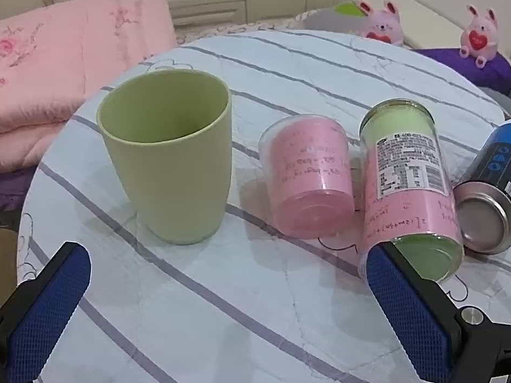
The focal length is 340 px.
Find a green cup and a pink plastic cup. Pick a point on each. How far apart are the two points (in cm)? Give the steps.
Green cup: at (171, 158), depth ≈ 17.1 cm
Pink plastic cup: at (310, 180), depth ≈ 20.2 cm
Difference in the image plane ≈ 8.1 cm
Depth difference = 20.2 - 17.1 = 3.1 cm
Straight-line distance = √(difference in the image plane² + depth difference²) = √(8.1² + 3.1²) = 8.7 cm
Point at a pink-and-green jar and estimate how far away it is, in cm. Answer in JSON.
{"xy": [408, 193], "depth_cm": 17.2}
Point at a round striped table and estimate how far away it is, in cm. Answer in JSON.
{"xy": [234, 335], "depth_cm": 17.7}
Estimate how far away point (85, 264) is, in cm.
10.5
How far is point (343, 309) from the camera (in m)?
0.184
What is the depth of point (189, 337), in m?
0.177
